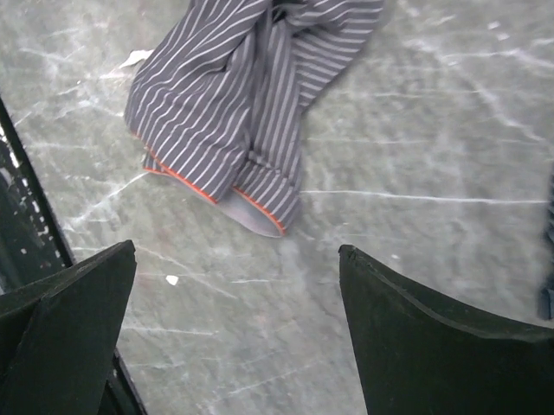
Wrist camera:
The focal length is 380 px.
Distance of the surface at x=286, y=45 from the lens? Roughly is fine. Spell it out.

twenty-seven centimetres

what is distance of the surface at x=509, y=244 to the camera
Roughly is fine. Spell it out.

thirty-one centimetres

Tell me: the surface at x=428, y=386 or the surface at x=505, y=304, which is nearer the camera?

the surface at x=428, y=386

